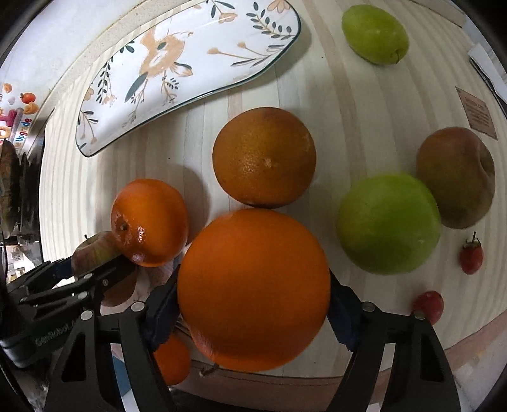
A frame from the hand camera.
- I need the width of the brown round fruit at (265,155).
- My estimate is 5.1 centimeters.
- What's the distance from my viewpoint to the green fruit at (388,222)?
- 7.8 centimeters from the camera.
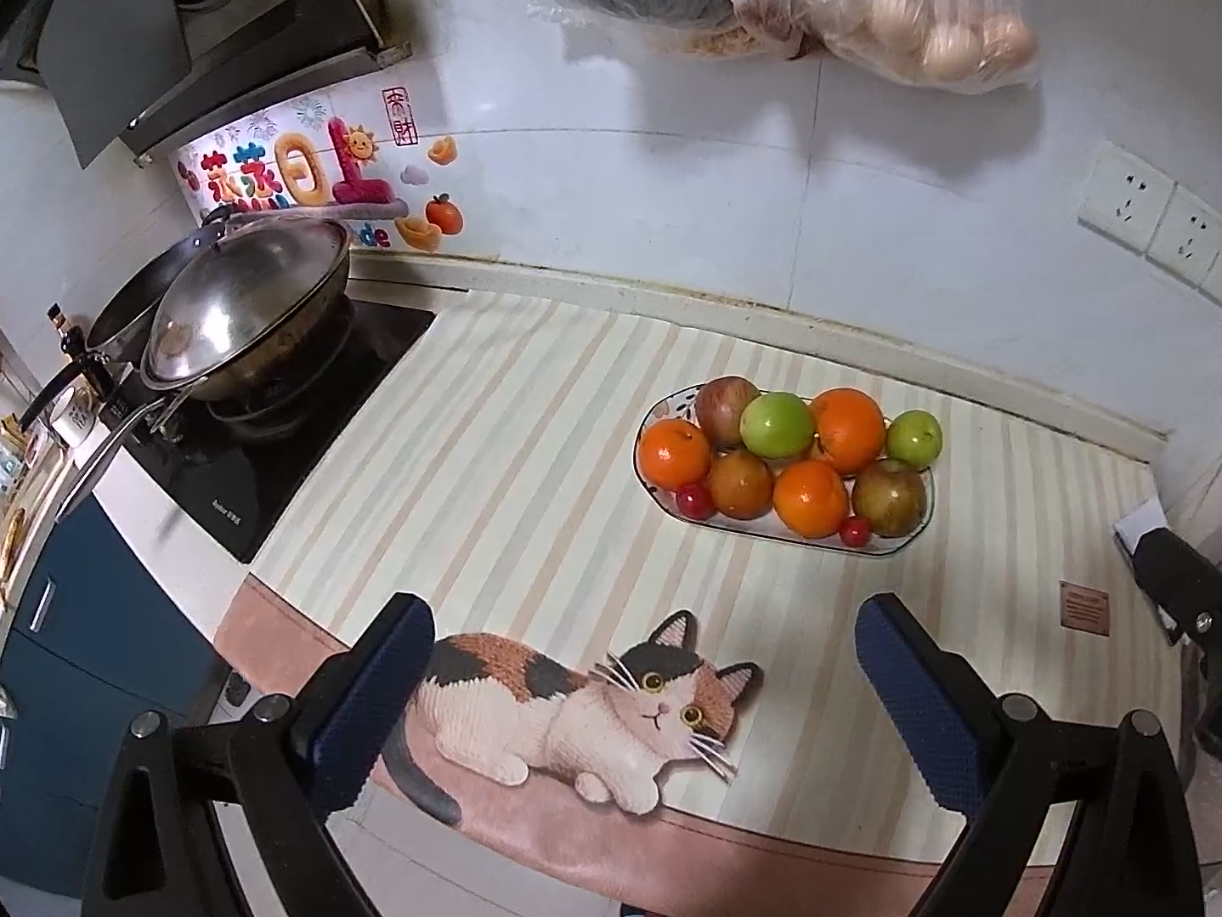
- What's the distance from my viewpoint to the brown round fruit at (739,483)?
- 40.1 centimeters from the camera.
